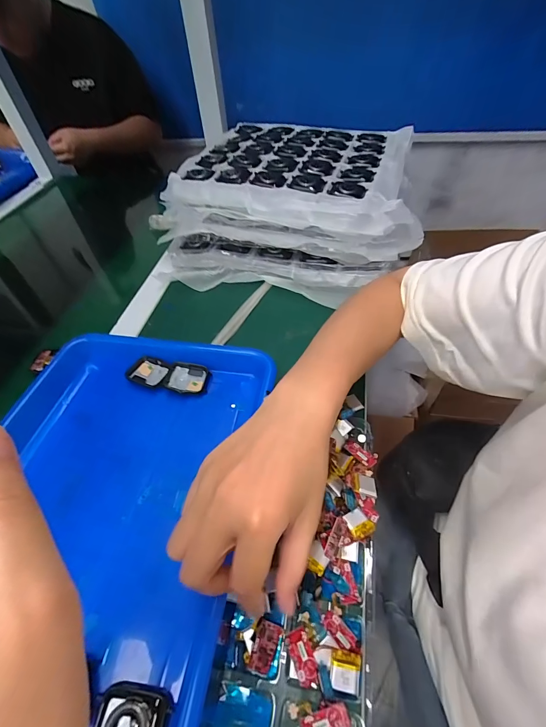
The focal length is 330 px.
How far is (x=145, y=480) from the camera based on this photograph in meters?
0.293

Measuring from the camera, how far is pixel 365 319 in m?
0.321

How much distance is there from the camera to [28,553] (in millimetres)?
80

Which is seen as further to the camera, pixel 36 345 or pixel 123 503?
pixel 36 345

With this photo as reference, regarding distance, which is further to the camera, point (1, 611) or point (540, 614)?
point (540, 614)

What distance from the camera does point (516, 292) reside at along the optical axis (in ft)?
0.758

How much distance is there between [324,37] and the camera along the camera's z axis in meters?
0.407

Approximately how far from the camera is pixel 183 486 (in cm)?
29.4

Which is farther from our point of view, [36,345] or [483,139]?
[36,345]

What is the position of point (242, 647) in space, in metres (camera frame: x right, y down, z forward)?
(-0.020, 0.190, 0.222)

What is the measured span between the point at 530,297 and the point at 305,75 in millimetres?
510

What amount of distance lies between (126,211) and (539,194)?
126.7 centimetres

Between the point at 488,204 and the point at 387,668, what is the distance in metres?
1.163

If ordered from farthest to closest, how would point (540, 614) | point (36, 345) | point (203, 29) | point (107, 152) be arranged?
point (36, 345) → point (107, 152) → point (203, 29) → point (540, 614)

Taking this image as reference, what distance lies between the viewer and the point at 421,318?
30.3 centimetres

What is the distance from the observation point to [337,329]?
0.308m

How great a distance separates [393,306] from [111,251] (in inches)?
34.41

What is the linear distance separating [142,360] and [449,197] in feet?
3.368

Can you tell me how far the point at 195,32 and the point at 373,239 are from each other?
0.480 metres

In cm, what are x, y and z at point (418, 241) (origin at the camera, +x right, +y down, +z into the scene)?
(18.4, -15.4, 42.0)

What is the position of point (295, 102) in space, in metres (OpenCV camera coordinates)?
(0.041, -0.471, 0.597)

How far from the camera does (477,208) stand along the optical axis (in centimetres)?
101.7

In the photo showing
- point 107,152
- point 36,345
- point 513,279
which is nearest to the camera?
point 513,279
